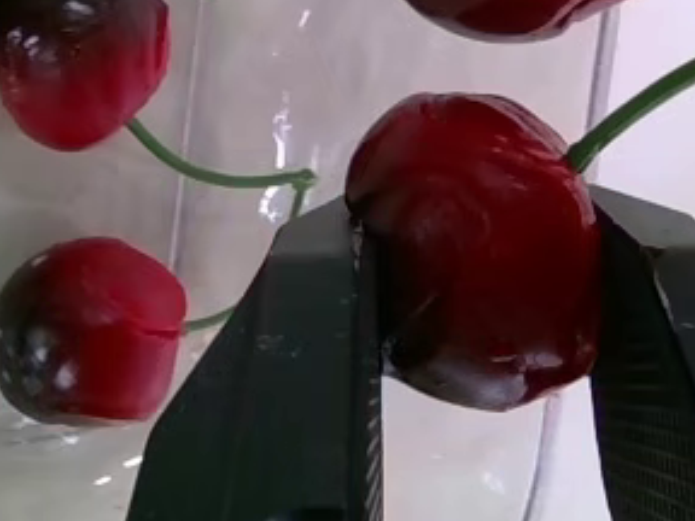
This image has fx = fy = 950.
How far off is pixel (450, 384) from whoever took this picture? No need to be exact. Close to 9 cm.
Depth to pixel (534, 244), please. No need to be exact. Roughly 8 cm from the viewpoint.
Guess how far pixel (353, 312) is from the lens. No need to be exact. 8 cm, roughly.
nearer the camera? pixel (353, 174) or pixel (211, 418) It looks like pixel (211, 418) is nearer.
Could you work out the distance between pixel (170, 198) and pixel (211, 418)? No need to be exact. That's roughly 12 cm.
